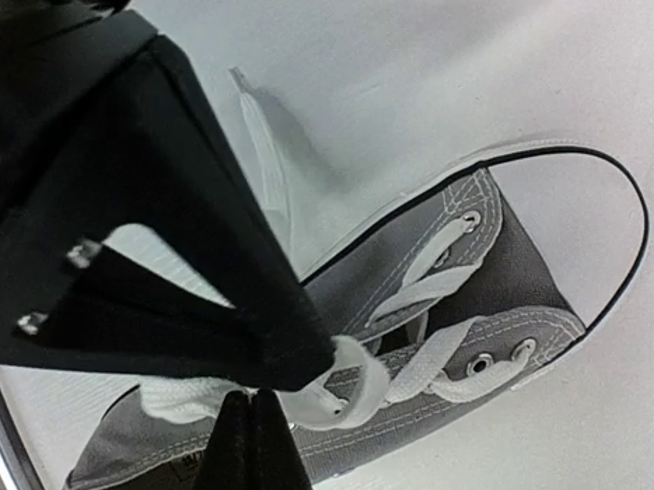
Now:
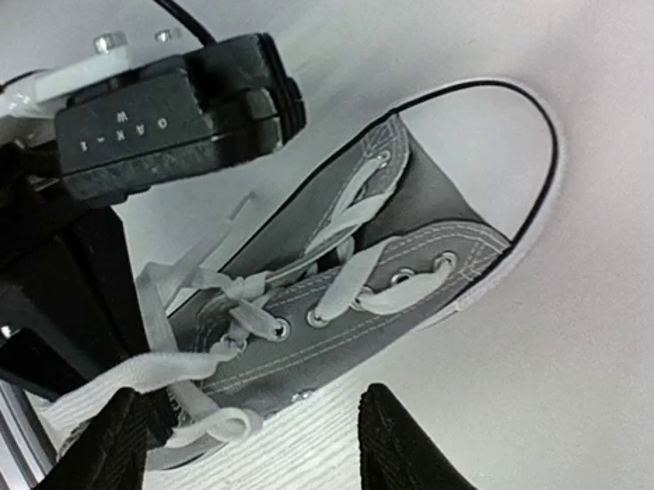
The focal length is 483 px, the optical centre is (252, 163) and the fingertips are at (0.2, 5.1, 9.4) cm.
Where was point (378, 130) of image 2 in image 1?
[464, 185]
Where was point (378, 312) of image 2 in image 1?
[450, 399]
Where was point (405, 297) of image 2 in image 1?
[481, 386]
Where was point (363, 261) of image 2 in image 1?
[444, 341]
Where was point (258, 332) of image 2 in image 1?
[313, 412]
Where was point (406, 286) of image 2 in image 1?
[485, 374]
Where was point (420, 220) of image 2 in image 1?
[508, 300]
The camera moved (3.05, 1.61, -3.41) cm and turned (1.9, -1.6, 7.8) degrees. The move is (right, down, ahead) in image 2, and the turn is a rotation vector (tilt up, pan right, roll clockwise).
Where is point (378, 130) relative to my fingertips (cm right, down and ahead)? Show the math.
In image 1: (464, 185)
Lens distortion: too large to triangulate
Depth by eye ~ 19.9 cm
Right of the camera = (x - centre x) * depth / focal length = (378 - 252) * 19.9 / 483 = 5.2 cm
Down from the camera = (y - centre y) * depth / focal length = (130 - 163) * 19.9 / 483 = -1.4 cm
Offset = (right, down, depth) - fingertips = (5.2, -1.4, 19.9) - (0.2, 5.1, 9.4) = (5.0, -6.5, 10.5) cm
Would the fingertips close on that exact spot? no
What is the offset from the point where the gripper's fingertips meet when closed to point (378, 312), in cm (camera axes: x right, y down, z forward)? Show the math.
In image 1: (450, 399)
Lens distortion: too large to triangulate
Depth by eye ~ 15.7 cm
Right of the camera ~ 4.3 cm
Down from the camera ~ 5.1 cm
Offset = (right, down, depth) - fingertips = (4.3, 5.1, 15.7) - (0.2, 5.1, 9.4) = (4.1, 0.0, 6.3) cm
Would the fingertips close on that exact spot? no
